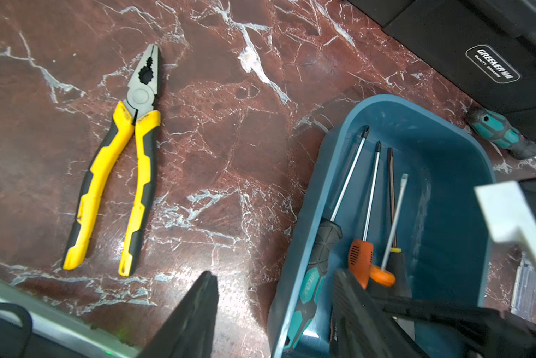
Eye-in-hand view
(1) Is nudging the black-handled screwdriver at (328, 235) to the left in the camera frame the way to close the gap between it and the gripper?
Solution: Yes.
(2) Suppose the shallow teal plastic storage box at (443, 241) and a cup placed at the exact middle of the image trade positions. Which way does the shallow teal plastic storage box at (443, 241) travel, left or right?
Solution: Left.
